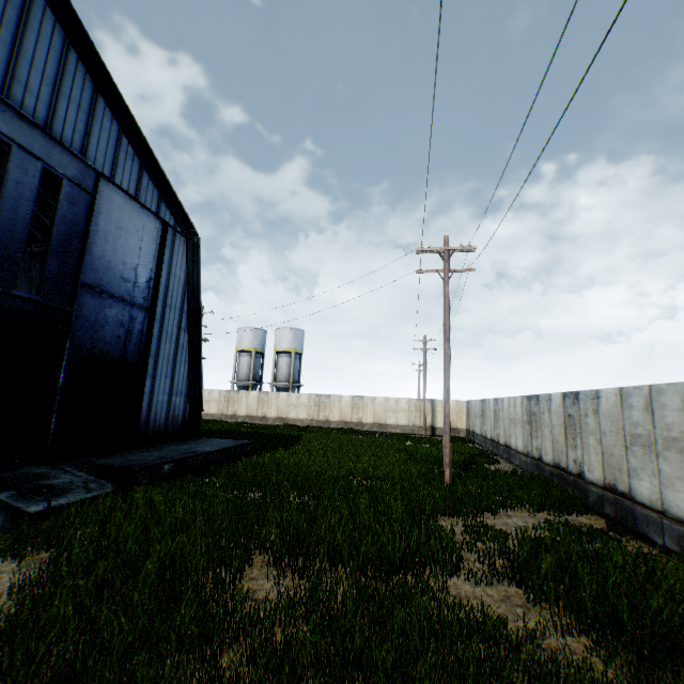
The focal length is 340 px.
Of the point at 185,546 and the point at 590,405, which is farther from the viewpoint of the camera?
the point at 590,405

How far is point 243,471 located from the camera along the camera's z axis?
1208 cm

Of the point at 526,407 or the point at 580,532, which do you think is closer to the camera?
the point at 580,532

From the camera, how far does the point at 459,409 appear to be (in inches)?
1385

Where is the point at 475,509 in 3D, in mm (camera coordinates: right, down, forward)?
(3961, 4979, 10180)

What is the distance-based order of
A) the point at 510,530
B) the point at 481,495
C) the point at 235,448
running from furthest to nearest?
1. the point at 235,448
2. the point at 481,495
3. the point at 510,530

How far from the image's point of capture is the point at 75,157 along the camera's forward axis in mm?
12039

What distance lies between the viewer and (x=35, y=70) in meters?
10.9

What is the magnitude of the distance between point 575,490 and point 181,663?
12766 millimetres

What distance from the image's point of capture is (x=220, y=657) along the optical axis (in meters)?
4.03

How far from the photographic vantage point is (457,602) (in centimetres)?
517

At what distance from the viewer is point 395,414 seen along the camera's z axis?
36.3m

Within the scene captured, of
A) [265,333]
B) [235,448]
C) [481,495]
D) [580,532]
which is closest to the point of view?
[580,532]

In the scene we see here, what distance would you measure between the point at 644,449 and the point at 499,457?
14.6 metres

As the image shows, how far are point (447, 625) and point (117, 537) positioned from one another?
548 cm

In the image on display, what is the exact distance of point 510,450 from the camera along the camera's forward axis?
63.5 ft

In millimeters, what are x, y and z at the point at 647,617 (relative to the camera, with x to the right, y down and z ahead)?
(4137, 3731, 4637)

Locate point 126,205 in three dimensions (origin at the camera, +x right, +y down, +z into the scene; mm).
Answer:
(-9076, -5743, 14414)

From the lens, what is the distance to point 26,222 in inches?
415

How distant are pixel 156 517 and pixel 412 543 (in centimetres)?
539

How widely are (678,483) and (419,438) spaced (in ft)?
72.1

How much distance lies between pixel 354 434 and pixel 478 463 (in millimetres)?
15519

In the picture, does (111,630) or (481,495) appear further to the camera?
(481,495)
